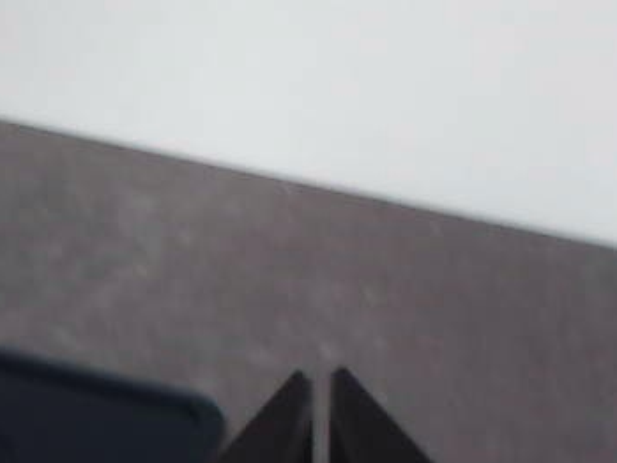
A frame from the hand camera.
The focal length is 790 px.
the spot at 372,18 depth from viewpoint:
681 millimetres.
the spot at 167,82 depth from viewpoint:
743 millimetres.
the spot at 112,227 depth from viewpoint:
623 millimetres.
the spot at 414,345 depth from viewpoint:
536 millimetres.
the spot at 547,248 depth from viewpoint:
704 millimetres.
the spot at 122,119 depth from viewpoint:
767 millimetres.
